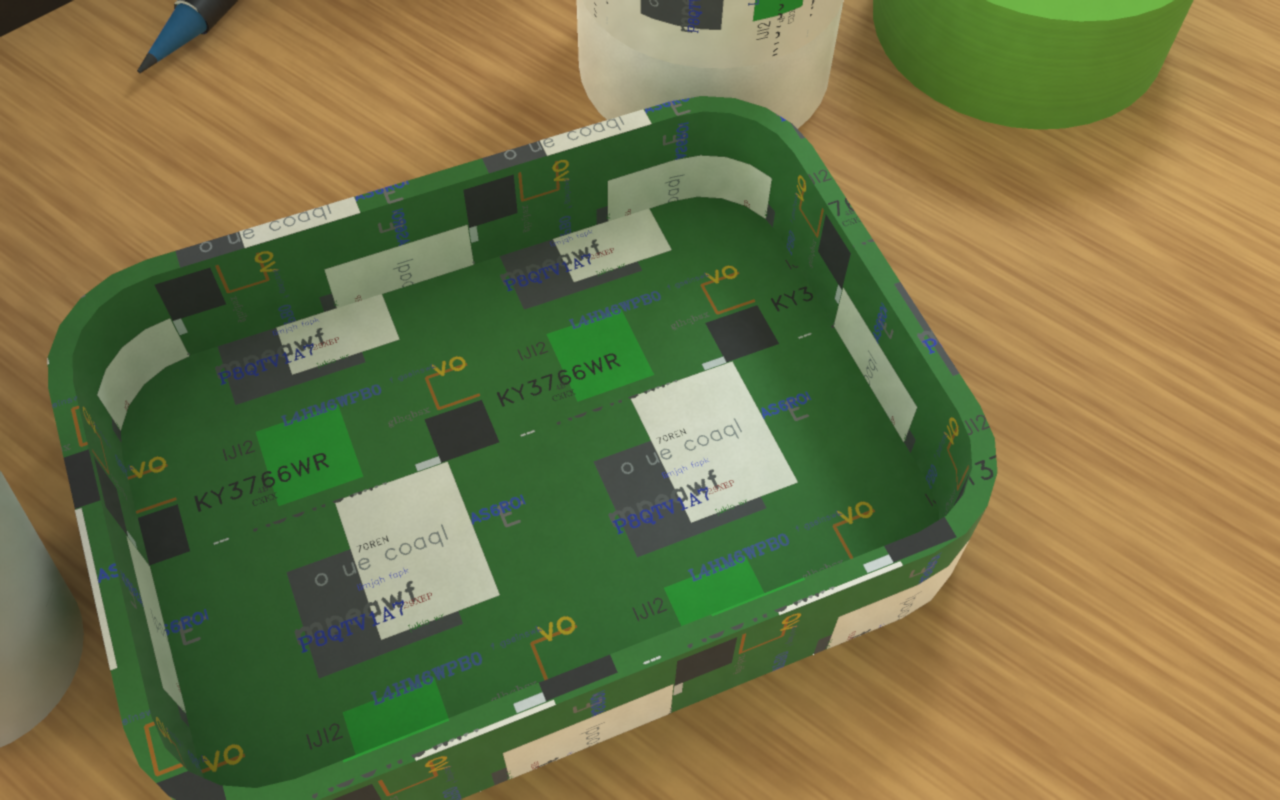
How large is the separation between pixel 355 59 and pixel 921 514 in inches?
9.89

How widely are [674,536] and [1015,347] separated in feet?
0.406

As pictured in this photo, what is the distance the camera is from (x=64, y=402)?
13.18 inches

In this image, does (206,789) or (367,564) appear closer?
(206,789)

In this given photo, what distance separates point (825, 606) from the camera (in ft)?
1.038

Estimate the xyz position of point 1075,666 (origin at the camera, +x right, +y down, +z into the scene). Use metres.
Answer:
(0.115, 0.070, 0.346)

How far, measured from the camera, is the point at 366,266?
0.388m

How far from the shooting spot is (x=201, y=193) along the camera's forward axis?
425mm

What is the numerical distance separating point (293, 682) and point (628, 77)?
8.33 inches

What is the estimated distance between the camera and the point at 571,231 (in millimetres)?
414

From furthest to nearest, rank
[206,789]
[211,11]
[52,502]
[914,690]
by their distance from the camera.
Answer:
[211,11], [52,502], [914,690], [206,789]

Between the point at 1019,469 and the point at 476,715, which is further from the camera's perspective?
the point at 1019,469

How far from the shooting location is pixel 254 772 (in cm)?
32.5

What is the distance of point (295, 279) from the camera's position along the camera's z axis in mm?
380

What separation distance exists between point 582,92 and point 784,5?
0.090m

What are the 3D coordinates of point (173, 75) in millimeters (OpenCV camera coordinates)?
(-161, -112, 452)

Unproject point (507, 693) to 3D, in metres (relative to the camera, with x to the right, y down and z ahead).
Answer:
(-0.034, 0.076, 0.337)

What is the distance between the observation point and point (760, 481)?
14.55 inches

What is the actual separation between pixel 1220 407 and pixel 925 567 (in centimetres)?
12.7

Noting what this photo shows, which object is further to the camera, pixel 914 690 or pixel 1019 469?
pixel 1019 469

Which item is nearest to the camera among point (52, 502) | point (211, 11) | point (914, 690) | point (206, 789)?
point (206, 789)

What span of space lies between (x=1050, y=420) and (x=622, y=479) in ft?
0.419

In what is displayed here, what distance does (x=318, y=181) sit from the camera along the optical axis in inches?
16.87
